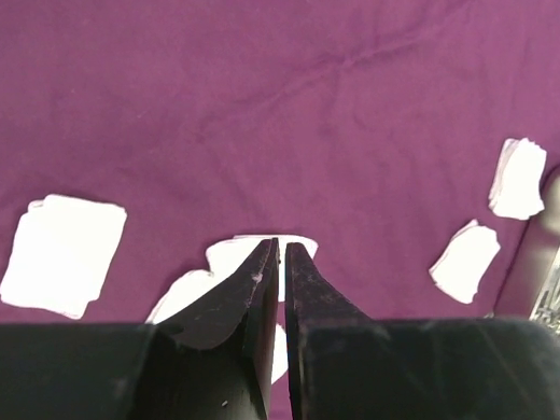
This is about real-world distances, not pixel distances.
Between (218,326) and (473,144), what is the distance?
36.2 centimetres

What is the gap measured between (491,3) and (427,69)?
0.276 feet

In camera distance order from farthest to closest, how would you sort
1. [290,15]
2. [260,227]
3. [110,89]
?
[260,227] > [290,15] > [110,89]

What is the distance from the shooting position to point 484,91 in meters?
0.36

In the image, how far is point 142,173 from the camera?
0.28 m

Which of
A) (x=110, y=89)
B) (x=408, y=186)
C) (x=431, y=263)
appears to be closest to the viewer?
(x=110, y=89)

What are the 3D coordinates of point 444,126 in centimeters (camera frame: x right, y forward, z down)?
(14.3, 35.8, -7.2)

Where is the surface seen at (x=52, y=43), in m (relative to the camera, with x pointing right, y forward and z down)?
(-0.131, 0.243, -0.096)

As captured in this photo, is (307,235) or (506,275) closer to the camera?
(307,235)

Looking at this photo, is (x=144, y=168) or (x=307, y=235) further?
(x=307, y=235)

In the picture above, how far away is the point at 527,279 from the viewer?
414 millimetres

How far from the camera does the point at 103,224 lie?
27.4 cm

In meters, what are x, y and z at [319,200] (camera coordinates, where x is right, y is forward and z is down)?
(0.031, 0.332, -0.007)

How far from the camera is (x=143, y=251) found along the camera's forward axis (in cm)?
29.3

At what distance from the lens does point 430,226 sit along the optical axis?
380mm

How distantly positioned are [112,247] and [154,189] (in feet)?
0.15

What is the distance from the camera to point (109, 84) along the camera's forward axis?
0.26m

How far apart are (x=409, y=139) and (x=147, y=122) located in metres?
0.21

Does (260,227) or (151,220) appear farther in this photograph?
(260,227)

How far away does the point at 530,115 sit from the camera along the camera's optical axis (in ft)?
1.28

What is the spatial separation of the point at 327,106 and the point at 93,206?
0.581 feet

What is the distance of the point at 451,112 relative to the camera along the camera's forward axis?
0.36 m

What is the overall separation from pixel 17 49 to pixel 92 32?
4.0 cm
